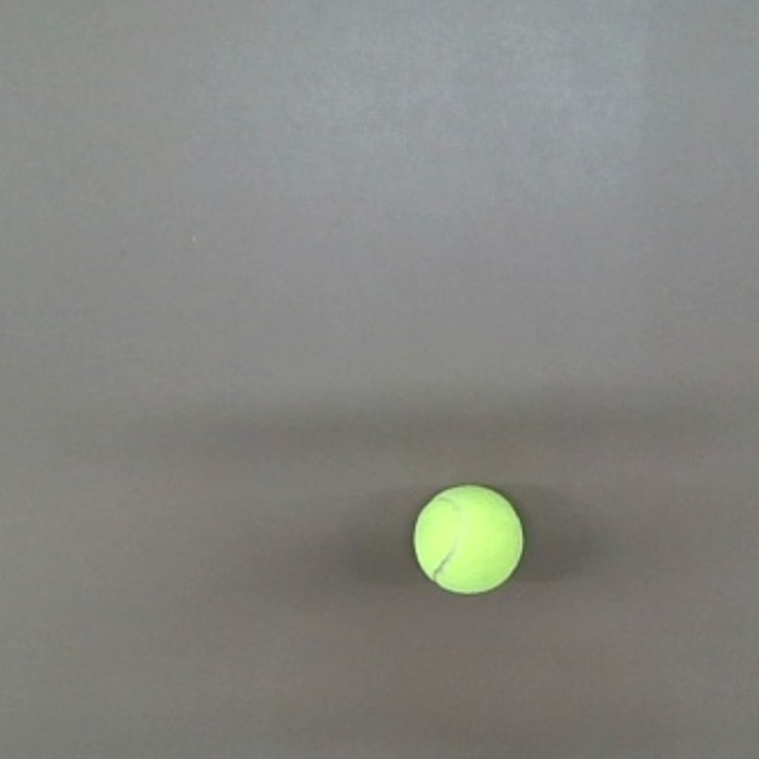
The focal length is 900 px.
Query: What does the tennis ball measure across? (Unit: meters) Return JSON.
Result: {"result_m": 0.063}
Query: Estimate how far from the lens the tennis ball is. (Unit: meters) Return JSON.
Result: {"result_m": 0.510}
